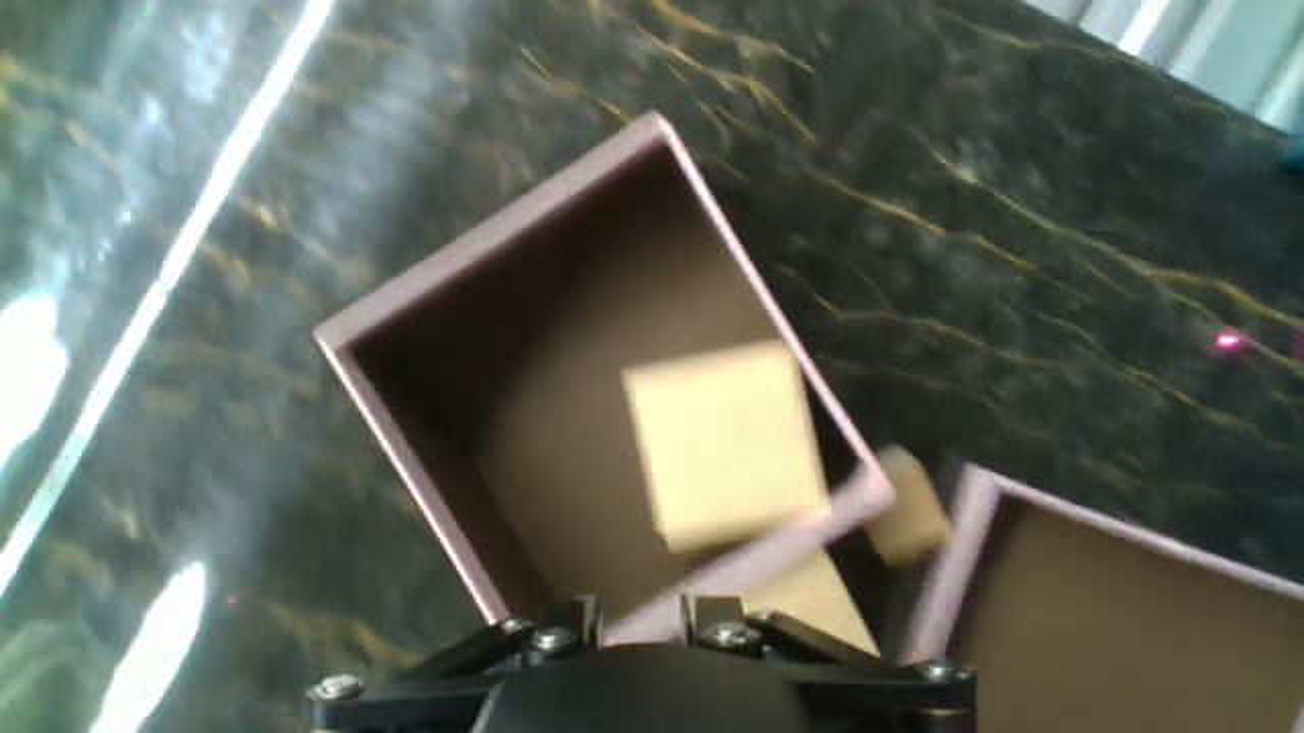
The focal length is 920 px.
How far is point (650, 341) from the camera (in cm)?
38.4
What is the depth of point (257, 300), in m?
0.398
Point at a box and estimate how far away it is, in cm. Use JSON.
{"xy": [600, 284], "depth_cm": 38.4}
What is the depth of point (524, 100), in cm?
38.7
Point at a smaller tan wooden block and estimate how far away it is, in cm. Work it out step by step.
Pixel: (718, 404)
Edge pixels: (707, 356), (747, 537)
Size in the image = sqrt((747 - 707)**2 + (537 - 356)**2) = 185 px
True size ~ 6.6 cm
Depth = focal length * true size / size in the image = 920 * 6.6 / 185 = 32.8 cm
